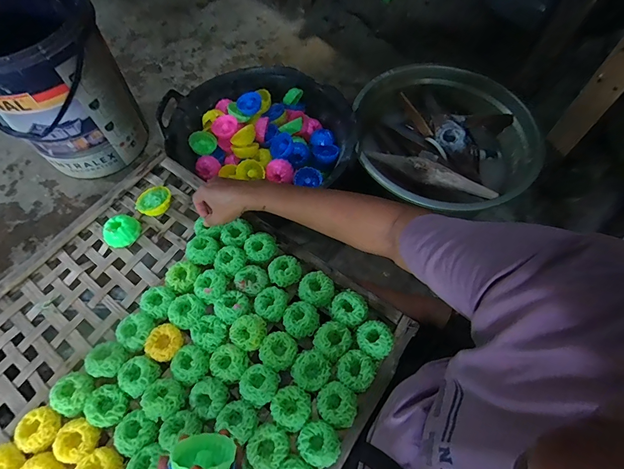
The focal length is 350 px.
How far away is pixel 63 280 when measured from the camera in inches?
23.14

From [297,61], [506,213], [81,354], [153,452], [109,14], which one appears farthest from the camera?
[109,14]

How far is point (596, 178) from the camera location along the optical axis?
0.806m

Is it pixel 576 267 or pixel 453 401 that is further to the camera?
pixel 453 401

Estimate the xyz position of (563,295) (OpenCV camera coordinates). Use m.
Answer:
(0.159, 0.039, 0.223)

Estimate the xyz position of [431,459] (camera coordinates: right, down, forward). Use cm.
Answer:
(10.5, 19.7, 31.1)

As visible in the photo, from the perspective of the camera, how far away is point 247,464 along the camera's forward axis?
0.433 meters

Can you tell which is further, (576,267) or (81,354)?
(81,354)

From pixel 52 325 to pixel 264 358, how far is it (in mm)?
343

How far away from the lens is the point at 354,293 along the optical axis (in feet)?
1.743

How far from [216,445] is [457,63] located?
49.89 inches

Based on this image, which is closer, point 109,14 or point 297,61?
point 297,61

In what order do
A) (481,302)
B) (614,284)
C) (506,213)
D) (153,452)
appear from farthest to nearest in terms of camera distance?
(506,213) > (153,452) > (481,302) > (614,284)

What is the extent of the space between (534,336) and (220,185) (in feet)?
1.452

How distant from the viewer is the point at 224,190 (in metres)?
0.532

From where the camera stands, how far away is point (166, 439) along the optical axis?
0.444 meters

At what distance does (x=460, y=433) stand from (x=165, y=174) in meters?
0.637

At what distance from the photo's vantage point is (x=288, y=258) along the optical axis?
1.851ft

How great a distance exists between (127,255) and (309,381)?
14.82 inches

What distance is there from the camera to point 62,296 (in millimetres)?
575

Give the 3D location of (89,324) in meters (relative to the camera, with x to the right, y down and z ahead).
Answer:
(-0.347, 0.140, 0.551)

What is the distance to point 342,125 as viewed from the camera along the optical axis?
0.826m

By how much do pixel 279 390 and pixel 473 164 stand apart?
0.665m
